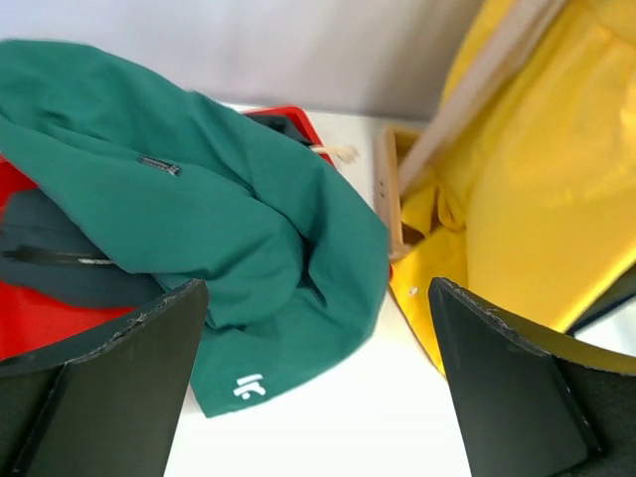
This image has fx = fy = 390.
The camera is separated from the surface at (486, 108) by 43.3 centimeters.
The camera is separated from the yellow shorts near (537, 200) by 33.4 centimeters.
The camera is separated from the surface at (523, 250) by 35.3 centimeters.
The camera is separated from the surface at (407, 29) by 56.3 centimeters.
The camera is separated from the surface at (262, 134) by 41.3 centimeters.
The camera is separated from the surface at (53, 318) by 40.4 centimeters.
